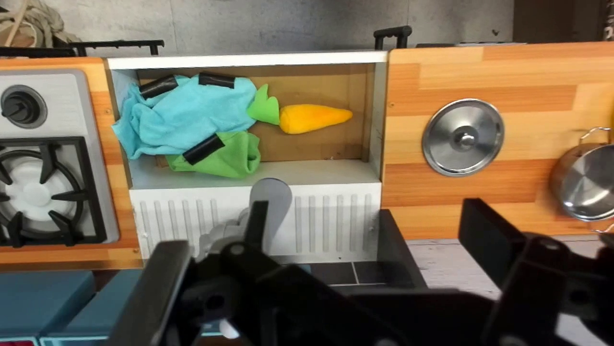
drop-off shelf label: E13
Range to the lid at 462,139?
Answer:
17.3 in.
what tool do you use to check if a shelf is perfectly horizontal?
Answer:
a spirit level
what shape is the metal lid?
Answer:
round
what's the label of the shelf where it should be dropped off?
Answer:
E13
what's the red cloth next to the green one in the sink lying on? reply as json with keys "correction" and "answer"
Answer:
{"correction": "the cloth next to the green one is light blue, not red", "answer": "the brown bottom of the sink"}
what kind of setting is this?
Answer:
a toy kitchen
